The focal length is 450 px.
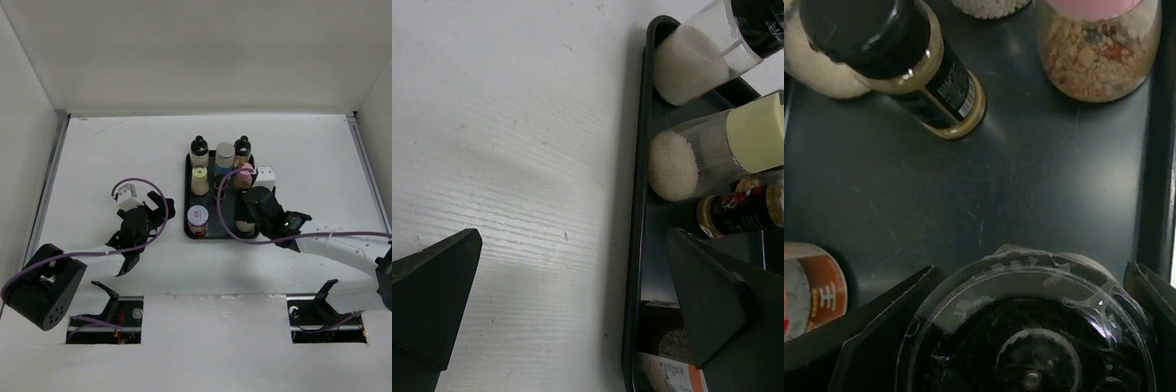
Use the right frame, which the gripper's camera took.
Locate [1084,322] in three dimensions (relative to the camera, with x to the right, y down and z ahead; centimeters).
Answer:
(2.1, 2.6, 8.8)

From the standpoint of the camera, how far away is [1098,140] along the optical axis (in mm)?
238

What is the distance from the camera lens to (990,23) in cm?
26.4

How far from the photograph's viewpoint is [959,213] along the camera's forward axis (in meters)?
0.25

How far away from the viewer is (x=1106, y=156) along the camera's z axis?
0.23m

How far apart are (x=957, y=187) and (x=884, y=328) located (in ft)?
0.52

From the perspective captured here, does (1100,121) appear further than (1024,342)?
Yes

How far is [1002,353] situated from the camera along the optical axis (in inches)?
3.60

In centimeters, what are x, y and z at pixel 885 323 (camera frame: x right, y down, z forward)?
(-2.0, 2.8, 10.1)

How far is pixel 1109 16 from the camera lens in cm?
16.7

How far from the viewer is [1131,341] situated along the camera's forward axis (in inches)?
3.41

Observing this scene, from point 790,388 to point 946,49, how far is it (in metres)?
0.16

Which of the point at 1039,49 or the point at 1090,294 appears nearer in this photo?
the point at 1090,294

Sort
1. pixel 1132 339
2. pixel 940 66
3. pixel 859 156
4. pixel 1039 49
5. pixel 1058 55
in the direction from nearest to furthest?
pixel 1132 339 → pixel 940 66 → pixel 1058 55 → pixel 1039 49 → pixel 859 156

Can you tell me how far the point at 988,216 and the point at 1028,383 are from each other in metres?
0.16

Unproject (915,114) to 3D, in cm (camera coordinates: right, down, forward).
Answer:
(-3.0, -3.9, 22.7)

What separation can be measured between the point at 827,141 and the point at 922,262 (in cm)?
9.2

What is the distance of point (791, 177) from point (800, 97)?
0.05m

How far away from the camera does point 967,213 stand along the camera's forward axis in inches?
9.87

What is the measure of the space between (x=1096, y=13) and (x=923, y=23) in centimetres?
6.3

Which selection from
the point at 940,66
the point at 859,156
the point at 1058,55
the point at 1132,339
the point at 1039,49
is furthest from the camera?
the point at 859,156

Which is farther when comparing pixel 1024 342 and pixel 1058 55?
pixel 1058 55

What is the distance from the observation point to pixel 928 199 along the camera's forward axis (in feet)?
0.85
